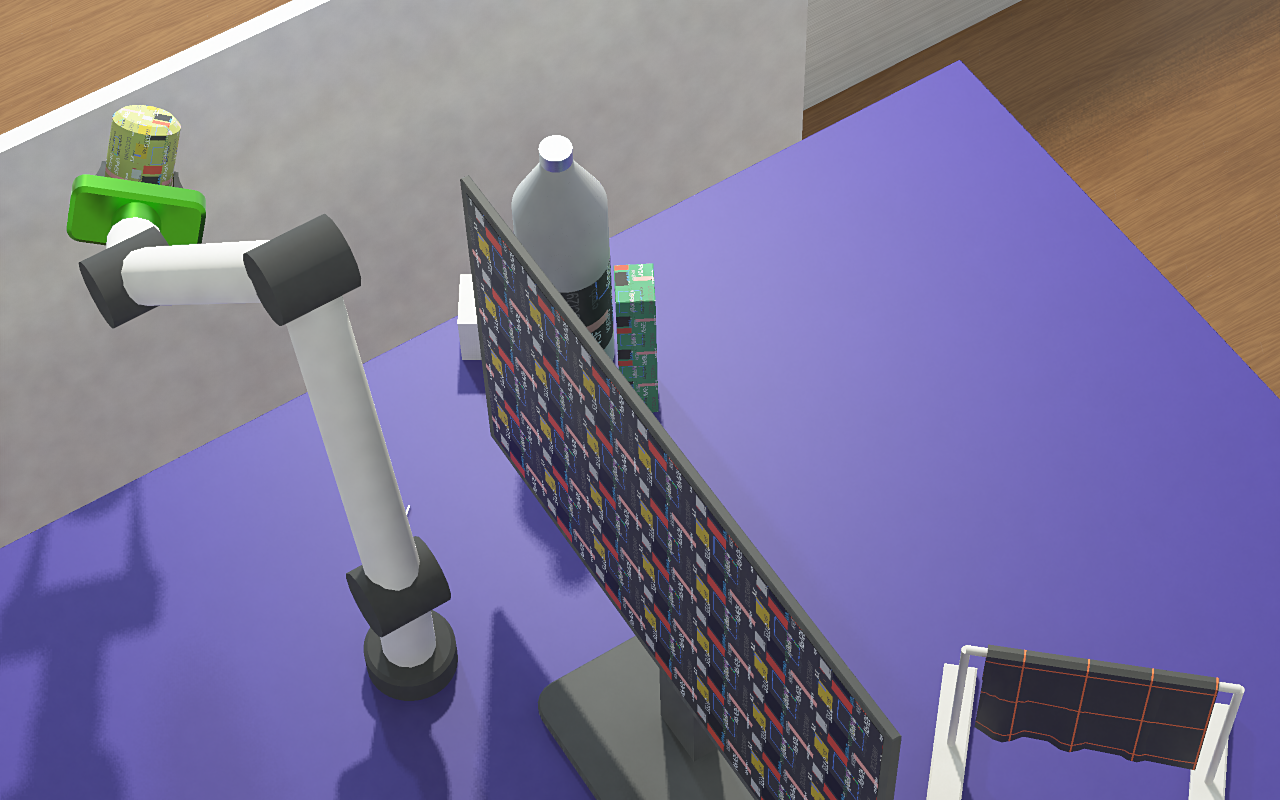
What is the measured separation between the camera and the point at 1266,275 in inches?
147.89

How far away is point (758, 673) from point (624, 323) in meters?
0.529

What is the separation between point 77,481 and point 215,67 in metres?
0.597

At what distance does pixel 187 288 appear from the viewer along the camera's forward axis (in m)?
2.169

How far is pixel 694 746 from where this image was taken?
7.735 ft

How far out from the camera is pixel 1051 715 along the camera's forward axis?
229.1 centimetres

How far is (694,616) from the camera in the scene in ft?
6.980

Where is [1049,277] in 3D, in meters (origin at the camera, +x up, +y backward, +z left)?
(0.123, -2.689, -0.410)

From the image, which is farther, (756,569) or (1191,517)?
(1191,517)

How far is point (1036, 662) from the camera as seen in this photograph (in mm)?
2232

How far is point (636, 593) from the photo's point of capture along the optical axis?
2248mm

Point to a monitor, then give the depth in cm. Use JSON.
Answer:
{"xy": [660, 578], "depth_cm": 216.3}

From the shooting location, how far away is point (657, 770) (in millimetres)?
2377

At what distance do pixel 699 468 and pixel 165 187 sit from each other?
0.571m

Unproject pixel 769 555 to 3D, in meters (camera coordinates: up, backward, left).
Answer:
(-0.145, -2.512, -0.121)

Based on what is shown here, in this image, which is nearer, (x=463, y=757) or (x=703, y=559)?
(x=703, y=559)

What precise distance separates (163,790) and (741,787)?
0.513 m

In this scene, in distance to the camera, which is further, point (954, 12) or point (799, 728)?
point (954, 12)
